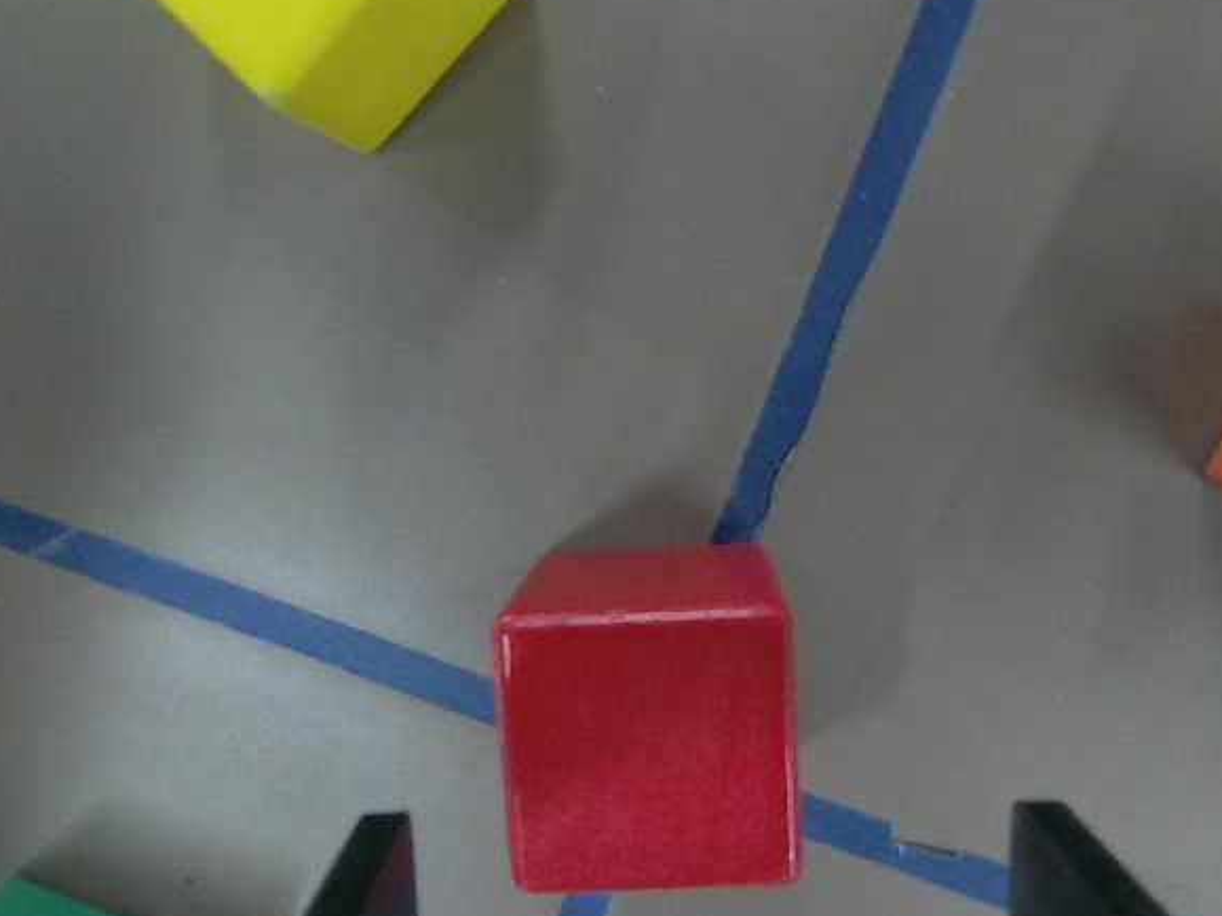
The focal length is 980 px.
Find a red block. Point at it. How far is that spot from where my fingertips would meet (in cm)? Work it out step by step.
Where the fingertips would meet: pixel (705, 828), depth ≈ 16.0 cm
Red block: pixel (644, 663), depth ≈ 15.8 cm
Forward = object depth − fingertip depth = 15.8 − 16.0 = -0.2 cm
Right of the fingertips ≈ -1.0 cm
Down from the fingertips ≈ -2.7 cm
Straight-line distance = √(forward² + right² + down²) = √((-0.2)² + (-1.0)² + (-2.7)²) = 2.9 cm
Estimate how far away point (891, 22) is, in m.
0.189
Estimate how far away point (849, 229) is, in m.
0.195
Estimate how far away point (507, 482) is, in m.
0.206
